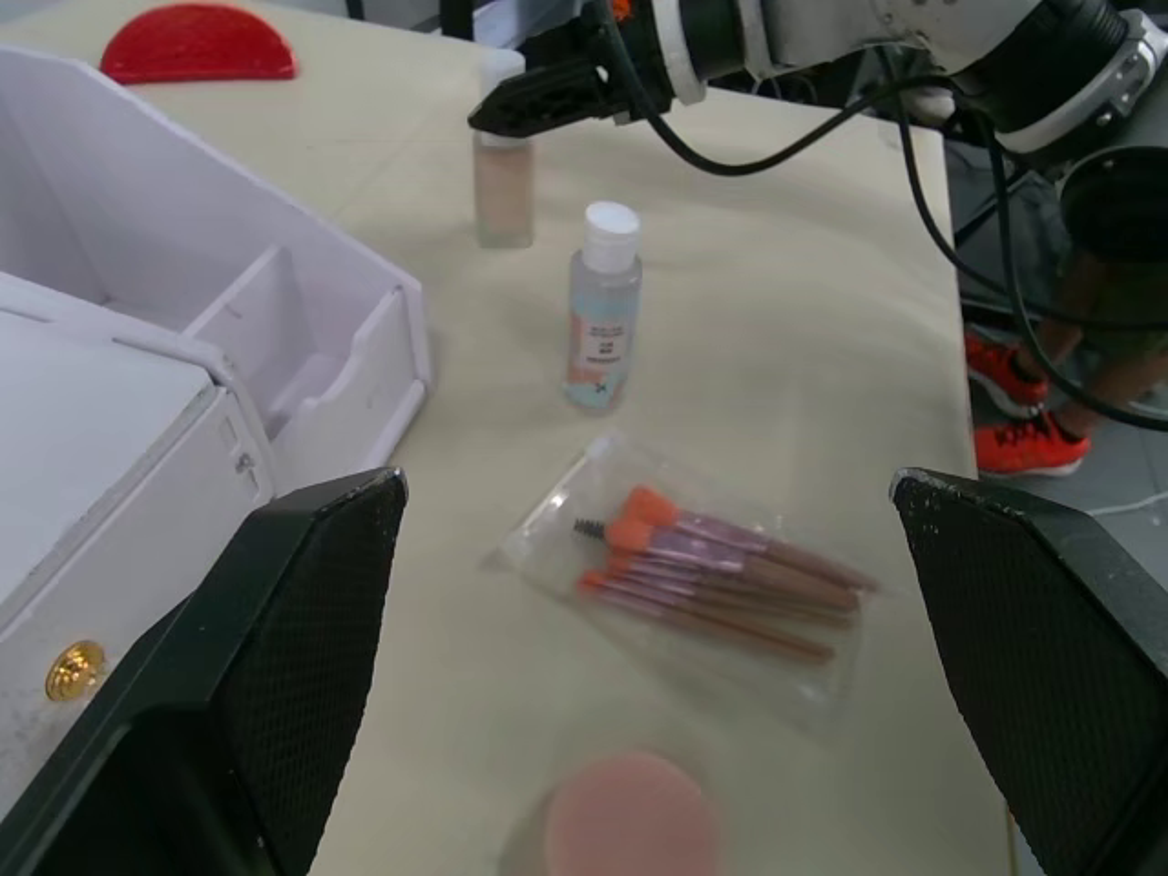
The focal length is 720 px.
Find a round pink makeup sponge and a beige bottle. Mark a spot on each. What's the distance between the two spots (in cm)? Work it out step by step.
Round pink makeup sponge: at (630, 816), depth ≈ 23.4 cm
Beige bottle: at (504, 168), depth ≈ 40.1 cm
Offset in the image plane ≈ 28.0 cm
Depth offset = 40.1 - 23.4 = 16.7 cm
Straight-line distance = √(offset in the image plane² + depth offset²) = √(28.0² + 16.7²) = 32.6 cm
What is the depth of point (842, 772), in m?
0.249
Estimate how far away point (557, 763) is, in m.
0.249
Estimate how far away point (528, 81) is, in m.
0.342
